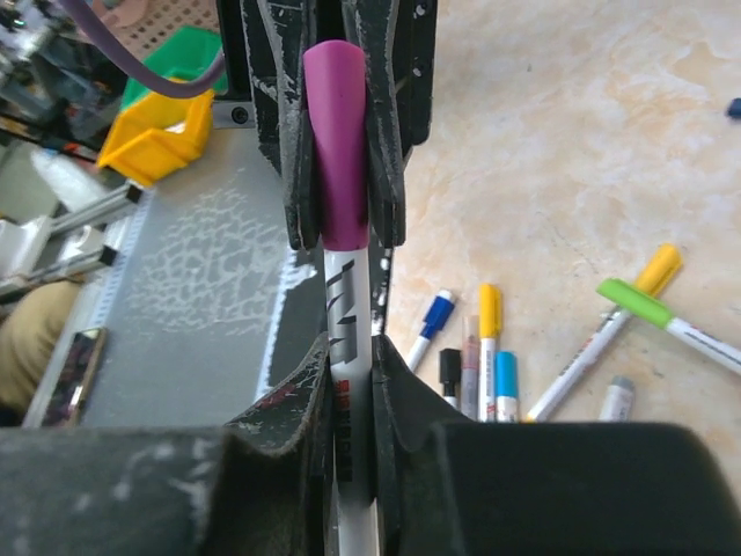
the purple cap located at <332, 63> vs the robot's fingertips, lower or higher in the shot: higher
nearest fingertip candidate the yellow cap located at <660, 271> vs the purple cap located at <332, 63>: the purple cap
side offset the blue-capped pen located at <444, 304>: 5.9 centimeters to the right
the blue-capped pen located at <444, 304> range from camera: 34.0 centimeters
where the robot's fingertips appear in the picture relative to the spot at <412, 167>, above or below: below
